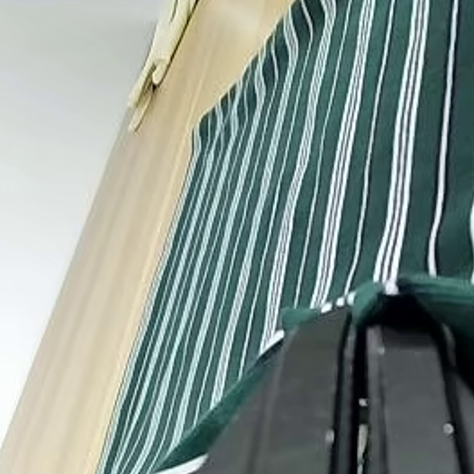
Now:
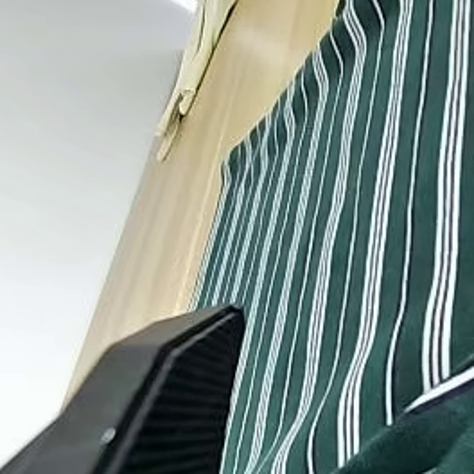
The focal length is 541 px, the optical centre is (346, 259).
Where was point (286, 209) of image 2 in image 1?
[253, 172]
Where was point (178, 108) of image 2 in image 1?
[151, 78]
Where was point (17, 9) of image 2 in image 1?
out of view
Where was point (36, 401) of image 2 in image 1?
[1, 370]
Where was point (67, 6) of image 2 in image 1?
out of view
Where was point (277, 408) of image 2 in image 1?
[237, 365]
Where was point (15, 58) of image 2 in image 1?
out of view
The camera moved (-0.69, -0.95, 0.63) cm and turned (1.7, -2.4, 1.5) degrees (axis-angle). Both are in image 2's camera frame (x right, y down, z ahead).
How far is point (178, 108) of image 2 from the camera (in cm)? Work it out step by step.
In image 1: (151, 78)
Lens distortion: small
With the camera's turn undone = (151, 78) rotated by (-1.7, 2.4, -1.5) degrees = (174, 103)
Disparity in y = 103 - 108 = -5 px, too small to triangulate
Depth ≈ 75.6 cm
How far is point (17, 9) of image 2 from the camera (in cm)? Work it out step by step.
In image 1: out of view, so can't triangulate
Depth ≈ 83.6 cm
